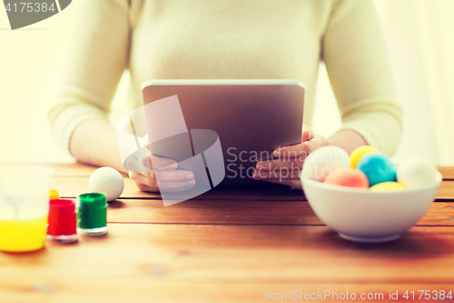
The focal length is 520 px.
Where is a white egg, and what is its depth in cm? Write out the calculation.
Pixel: (324, 162)
Edges: (302, 172), (347, 153)
Size in pixels = sqrt((347 - 302)^2 + (172 - 153)^2) = 49 px
Real size: about 6.2 cm
Distance from the camera = focal length * real size / size in pixels = 520 * 6.2 / 49 = 65.8 cm
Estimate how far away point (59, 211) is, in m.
0.621
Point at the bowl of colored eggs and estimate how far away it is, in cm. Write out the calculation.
Pixel: (368, 191)
Edges: (302, 184), (433, 198)
Size in pixels = sqrt((433 - 302)^2 + (198 - 184)^2) = 132 px
Real size: about 15.3 cm
Distance from the camera = focal length * real size / size in pixels = 520 * 15.3 / 132 = 60.3 cm
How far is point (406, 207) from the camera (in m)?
0.586
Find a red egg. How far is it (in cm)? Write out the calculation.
Pixel: (348, 177)
Edges: (327, 176), (368, 180)
Size in pixels = sqrt((368 - 327)^2 + (180 - 176)^2) = 41 px
Real size: about 4.7 cm
Distance from the camera = focal length * real size / size in pixels = 520 * 4.7 / 41 = 59.6 cm
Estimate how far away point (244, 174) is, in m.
0.884
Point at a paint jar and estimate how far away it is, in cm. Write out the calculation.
Pixel: (62, 221)
Edges: (61, 199), (63, 242)
Size in pixels = sqrt((63 - 61)^2 + (242 - 199)^2) = 43 px
Real size: about 5.1 cm
Distance from the camera = focal length * real size / size in pixels = 520 * 5.1 / 43 = 61.7 cm
